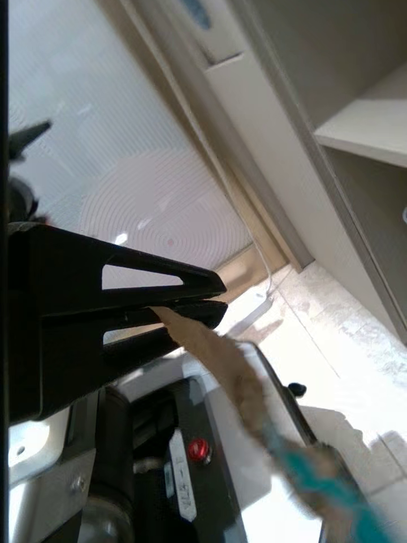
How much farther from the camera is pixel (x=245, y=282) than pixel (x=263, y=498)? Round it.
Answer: About 77 cm.
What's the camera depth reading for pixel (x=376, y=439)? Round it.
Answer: About 58 cm.
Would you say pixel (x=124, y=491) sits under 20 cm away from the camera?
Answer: No.
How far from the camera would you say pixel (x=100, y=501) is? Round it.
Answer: About 33 cm.
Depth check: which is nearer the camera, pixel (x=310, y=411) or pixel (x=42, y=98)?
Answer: Pixel (x=310, y=411).
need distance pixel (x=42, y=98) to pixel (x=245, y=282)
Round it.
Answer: About 72 cm.
